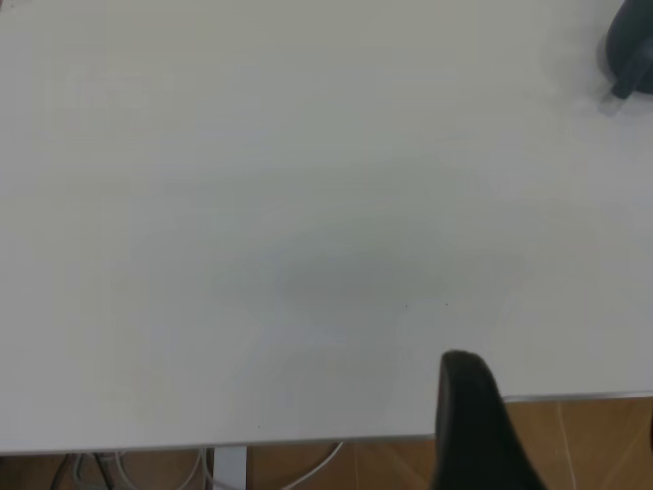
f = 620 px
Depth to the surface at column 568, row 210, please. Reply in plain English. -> About 51.5 centimetres from the camera.
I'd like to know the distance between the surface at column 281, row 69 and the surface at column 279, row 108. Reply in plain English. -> Around 4.4 centimetres.
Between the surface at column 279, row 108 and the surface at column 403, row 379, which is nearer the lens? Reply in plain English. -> The surface at column 403, row 379 is closer.
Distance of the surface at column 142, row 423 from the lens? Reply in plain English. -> Approximately 44.5 centimetres.
